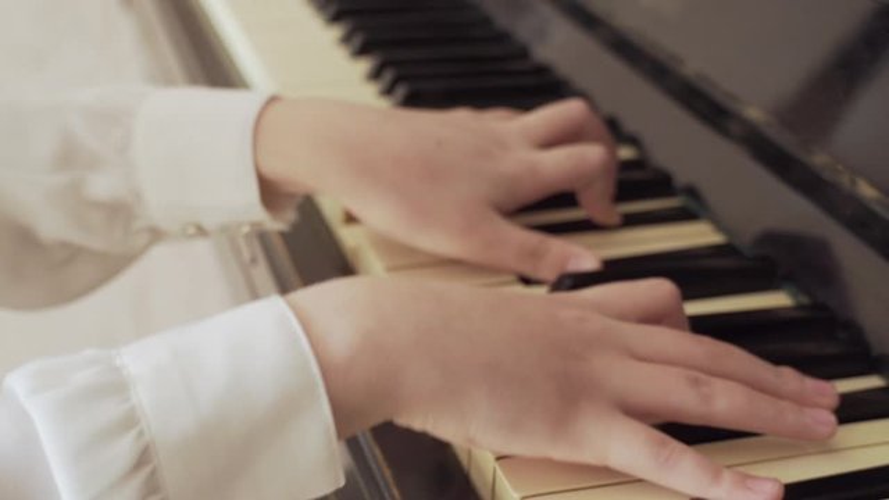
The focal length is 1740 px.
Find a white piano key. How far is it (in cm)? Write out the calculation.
Position in the image: (589, 240)
Edges: (361, 243), (723, 235)
Size in pixels = sqrt((723 - 361)^2 + (243 - 235)^2) = 362 px
Actual size ≈ 14.4 cm
Distance from the camera = focal length * actual size / size in pixels = 1740 * 14.4 / 362 = 69.2 cm
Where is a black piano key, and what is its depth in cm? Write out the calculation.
Position in the image: (686, 274)
Edges: (553, 285), (775, 274)
Size in pixels = sqrt((775 - 553)^2 + (285 - 274)^2) = 222 px
Actual size ≈ 8.5 cm
Distance from the camera = focal length * actual size / size in pixels = 1740 * 8.5 / 222 = 66.6 cm
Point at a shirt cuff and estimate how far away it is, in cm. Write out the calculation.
Position in the image: (200, 160)
Edges: (171, 89), (228, 225)
Size in pixels = sqrt((228 - 171)^2 + (225 - 89)^2) = 147 px
Actual size ≈ 6.2 cm
Distance from the camera = focal length * actual size / size in pixels = 1740 * 6.2 / 147 = 73.4 cm
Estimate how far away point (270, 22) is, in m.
0.885
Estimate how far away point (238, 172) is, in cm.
72.2
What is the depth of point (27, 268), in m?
0.763
